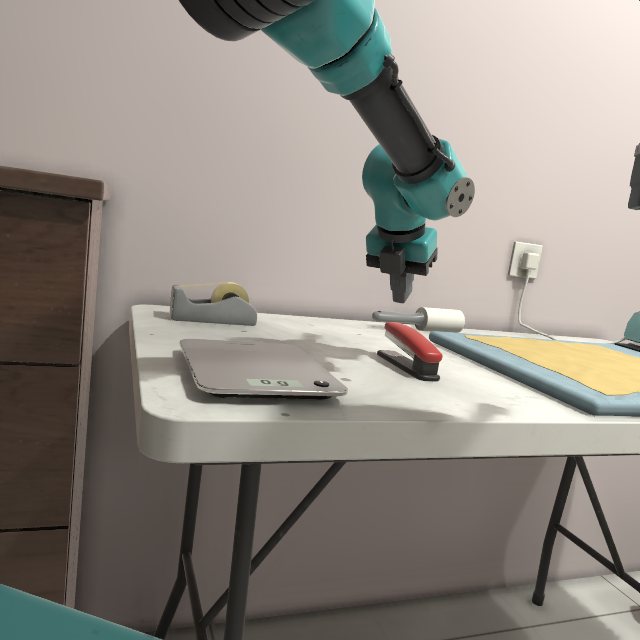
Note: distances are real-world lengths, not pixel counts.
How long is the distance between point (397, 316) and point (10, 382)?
749 mm

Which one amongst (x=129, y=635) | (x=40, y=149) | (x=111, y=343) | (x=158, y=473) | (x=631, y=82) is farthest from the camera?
(x=631, y=82)

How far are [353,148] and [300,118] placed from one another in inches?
5.06

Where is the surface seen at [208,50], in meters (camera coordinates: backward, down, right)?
(-1.031, -0.502, -0.208)

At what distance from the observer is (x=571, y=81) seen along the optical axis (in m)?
1.308

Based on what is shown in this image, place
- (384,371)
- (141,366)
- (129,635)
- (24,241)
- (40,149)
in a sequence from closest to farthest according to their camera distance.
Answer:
(129,635)
(24,241)
(141,366)
(384,371)
(40,149)

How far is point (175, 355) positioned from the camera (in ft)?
2.406

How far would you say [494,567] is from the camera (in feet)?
5.068

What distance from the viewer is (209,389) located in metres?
0.562

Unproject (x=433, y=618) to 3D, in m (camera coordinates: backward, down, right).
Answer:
(-1.404, 0.758, 0.288)

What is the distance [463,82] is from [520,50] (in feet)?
0.538

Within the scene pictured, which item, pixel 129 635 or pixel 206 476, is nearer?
pixel 129 635

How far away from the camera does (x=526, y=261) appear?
1333mm

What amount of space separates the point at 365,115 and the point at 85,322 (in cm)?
41.6

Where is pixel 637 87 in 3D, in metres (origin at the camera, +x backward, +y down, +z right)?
(-1.376, -0.579, 0.790)

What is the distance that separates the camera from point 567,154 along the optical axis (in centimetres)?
134.7

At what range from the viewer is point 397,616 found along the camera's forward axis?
1393mm

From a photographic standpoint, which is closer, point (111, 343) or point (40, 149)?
point (40, 149)

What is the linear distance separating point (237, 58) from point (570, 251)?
93.0cm

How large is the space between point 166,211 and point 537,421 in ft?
2.496

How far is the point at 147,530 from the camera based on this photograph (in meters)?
1.182

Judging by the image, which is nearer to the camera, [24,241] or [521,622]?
[24,241]

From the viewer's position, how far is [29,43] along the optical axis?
936mm
